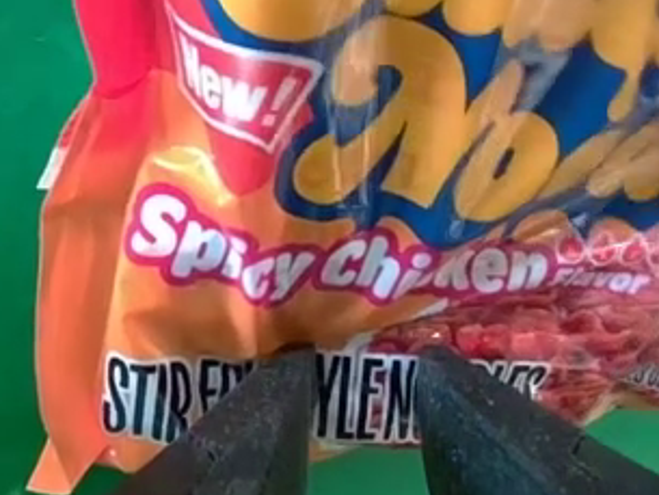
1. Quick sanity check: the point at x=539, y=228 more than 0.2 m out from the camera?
No.
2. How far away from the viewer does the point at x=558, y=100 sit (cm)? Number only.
8.8
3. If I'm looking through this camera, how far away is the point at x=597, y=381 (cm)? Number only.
10.9
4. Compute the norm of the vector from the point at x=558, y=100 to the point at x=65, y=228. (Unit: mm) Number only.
62
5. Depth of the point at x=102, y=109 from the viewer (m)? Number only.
0.082
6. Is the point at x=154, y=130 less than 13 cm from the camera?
Yes.
